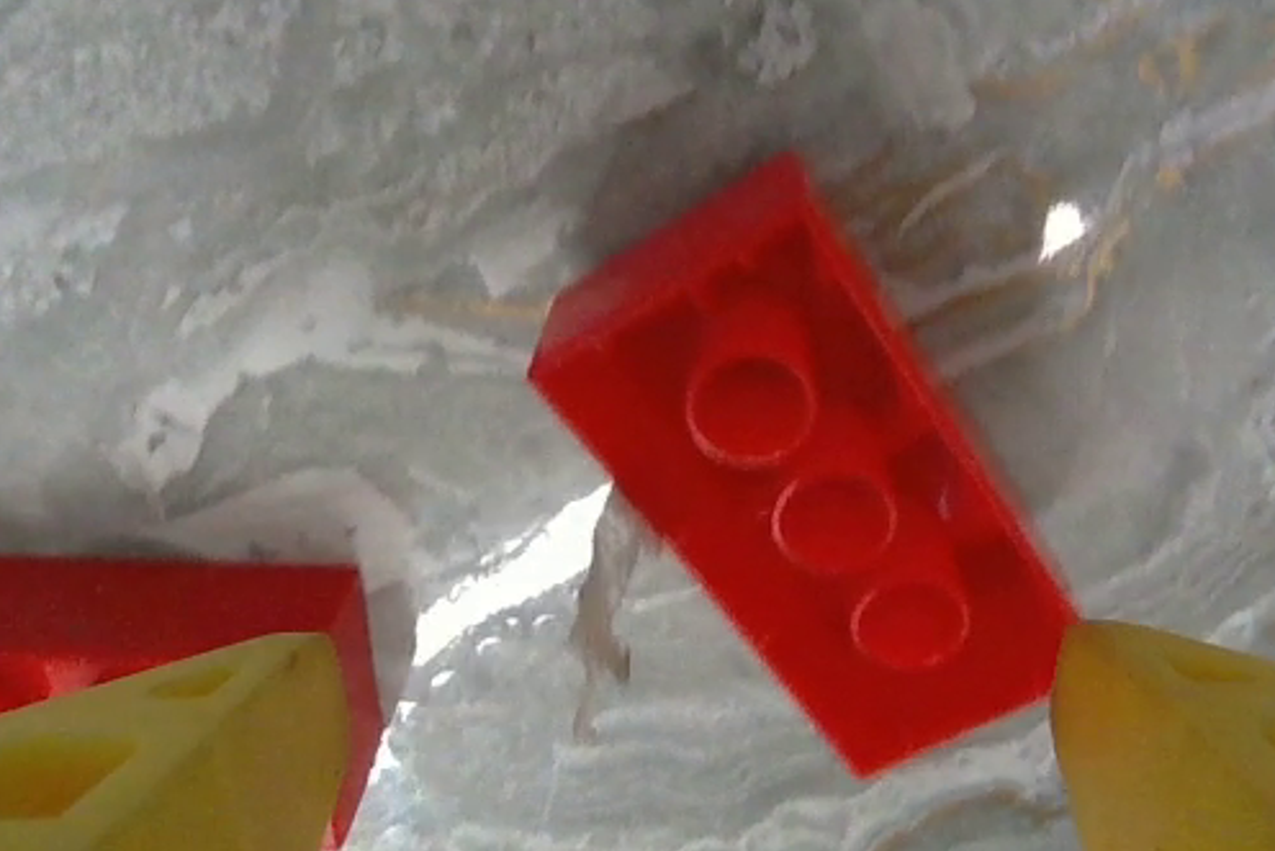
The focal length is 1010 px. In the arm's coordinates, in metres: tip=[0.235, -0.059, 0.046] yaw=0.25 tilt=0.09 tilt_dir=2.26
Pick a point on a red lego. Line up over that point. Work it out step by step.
Red lego: pixel (728, 361)
Going straight down, the gripper lands at: (704, 584)
Gap right in the picture ≈ 0.002 m
Gap up in the picture ≈ 0.025 m
Picture right, in the arm's axes = (cos(yaw), sin(yaw)) = (cos(0.25), sin(0.25)) = (0.969, 0.247)
Picture up, in the arm's axes = (-sin(yaw), cos(yaw)) = (-0.247, 0.969)
Move = gap right × picture right + gap up × picture up = 0.002 × (0.969, 0.247) + 0.025 × (-0.247, 0.969) = (-0.004, 0.025) m
Target = tip + move = (0.235, -0.059) + (-0.004, 0.025) = (0.231, -0.034) m
Length of the move = √((-0.004)² + 0.025²) = 0.025 m
Already lined up (within 0.02 m)? 0.025 ≥ 0.02, so no
